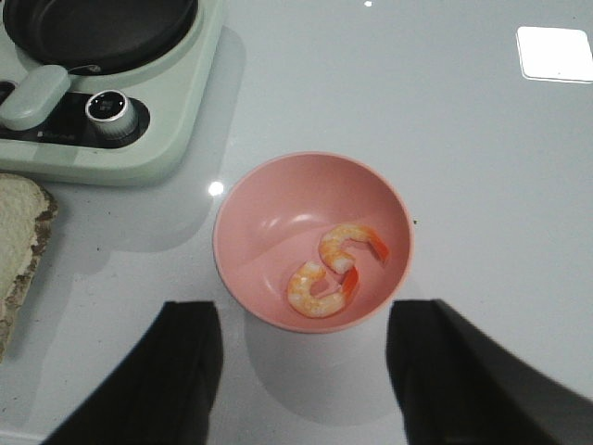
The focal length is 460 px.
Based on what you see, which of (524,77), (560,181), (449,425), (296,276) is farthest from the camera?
(524,77)

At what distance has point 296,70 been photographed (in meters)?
0.461

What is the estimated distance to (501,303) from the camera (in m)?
0.340

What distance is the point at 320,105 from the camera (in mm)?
439

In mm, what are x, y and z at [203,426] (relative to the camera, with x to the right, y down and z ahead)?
(-19, 45, 95)

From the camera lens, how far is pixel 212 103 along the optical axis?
443 mm

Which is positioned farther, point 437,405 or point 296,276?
point 296,276

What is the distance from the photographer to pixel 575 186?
0.387 metres

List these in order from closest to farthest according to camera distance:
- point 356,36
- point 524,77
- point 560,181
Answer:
point 560,181 < point 524,77 < point 356,36

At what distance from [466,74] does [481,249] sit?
0.622 feet

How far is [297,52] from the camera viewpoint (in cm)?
47.3

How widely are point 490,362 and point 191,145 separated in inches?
14.60

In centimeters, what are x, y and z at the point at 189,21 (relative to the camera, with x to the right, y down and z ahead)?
(-9.2, -16.8, 40.8)

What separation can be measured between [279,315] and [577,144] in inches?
12.10

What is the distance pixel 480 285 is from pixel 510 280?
24 millimetres

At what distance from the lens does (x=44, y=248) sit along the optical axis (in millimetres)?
373

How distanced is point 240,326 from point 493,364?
0.272m

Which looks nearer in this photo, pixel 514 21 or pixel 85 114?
pixel 85 114

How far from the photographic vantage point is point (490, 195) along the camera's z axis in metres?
0.385

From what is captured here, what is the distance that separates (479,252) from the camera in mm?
360

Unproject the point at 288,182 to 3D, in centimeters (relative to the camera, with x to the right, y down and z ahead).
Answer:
(-0.4, -2.2, 34.5)

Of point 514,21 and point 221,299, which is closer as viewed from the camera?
point 221,299

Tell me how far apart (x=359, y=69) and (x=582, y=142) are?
0.213m
